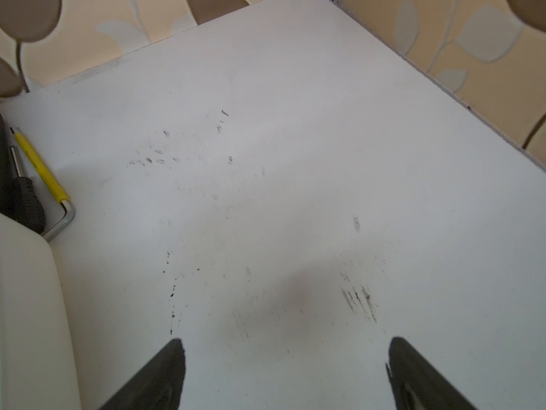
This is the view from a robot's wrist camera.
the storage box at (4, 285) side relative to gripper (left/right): Left
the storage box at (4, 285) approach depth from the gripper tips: 2 inches
